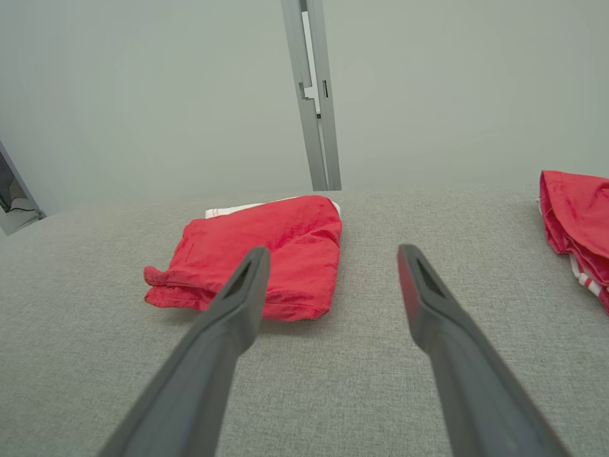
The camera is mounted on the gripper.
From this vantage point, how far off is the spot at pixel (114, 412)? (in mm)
235 mm, roughly.
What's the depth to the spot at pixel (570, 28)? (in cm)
Estimated at 55.3 cm.
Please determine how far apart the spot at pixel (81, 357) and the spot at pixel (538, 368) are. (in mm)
It's about 354 mm.
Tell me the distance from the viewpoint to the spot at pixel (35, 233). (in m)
0.566 m, roughly.
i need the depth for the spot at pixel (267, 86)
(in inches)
Approximately 29.5 in.
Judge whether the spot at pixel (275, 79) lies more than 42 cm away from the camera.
Yes
